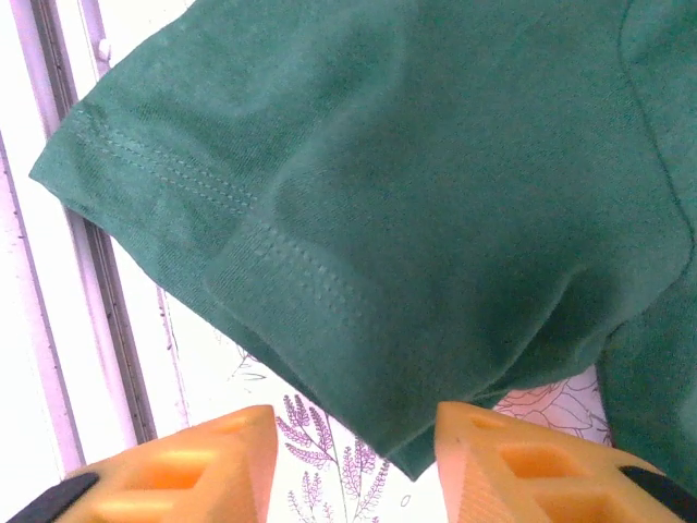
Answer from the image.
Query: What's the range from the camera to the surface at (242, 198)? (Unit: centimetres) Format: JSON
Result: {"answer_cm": 11.9}
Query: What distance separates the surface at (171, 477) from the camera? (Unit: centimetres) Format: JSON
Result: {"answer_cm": 7.2}
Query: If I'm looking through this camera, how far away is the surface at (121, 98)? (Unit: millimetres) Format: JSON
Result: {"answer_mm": 112}
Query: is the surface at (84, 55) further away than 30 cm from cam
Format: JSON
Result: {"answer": false}
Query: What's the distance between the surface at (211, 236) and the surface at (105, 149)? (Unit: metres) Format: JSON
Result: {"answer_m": 0.036}
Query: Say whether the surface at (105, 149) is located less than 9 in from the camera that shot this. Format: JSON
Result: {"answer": true}
